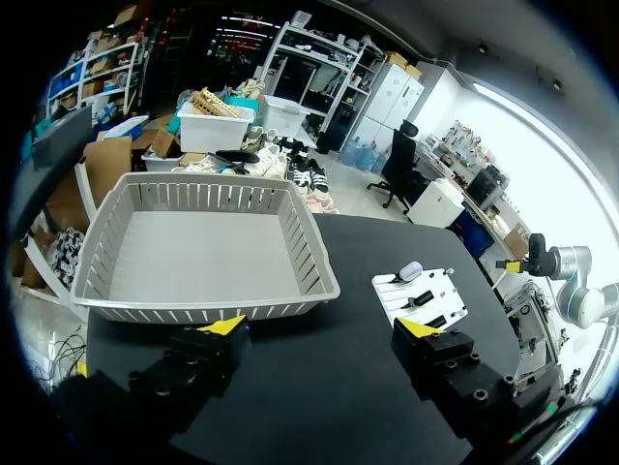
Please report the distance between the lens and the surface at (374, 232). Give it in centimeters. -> 52.1 centimeters
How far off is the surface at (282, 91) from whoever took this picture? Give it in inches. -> 86.1 inches
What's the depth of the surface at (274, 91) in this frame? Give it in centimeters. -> 213.9 centimeters
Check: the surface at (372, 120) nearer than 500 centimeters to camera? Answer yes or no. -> yes
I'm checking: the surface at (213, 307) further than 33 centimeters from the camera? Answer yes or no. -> no
